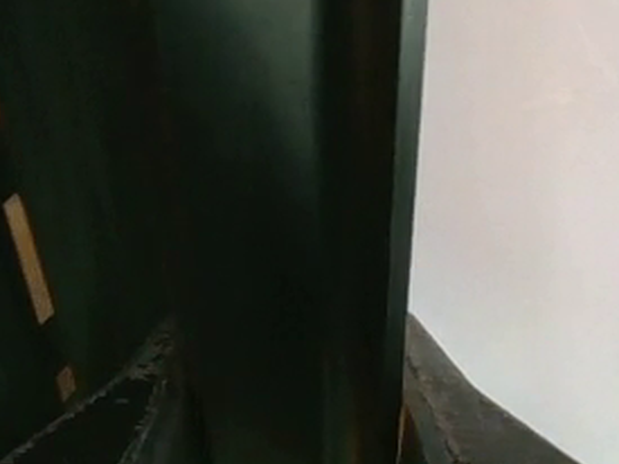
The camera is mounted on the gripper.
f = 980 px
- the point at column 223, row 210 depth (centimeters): 9.1
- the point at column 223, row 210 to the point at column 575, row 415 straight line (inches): 26.4
